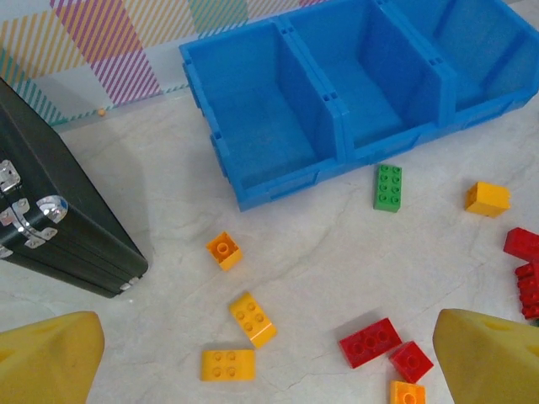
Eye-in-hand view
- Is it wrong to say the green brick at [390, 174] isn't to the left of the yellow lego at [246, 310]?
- no
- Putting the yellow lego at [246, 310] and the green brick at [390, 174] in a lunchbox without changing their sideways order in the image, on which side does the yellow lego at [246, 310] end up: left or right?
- left
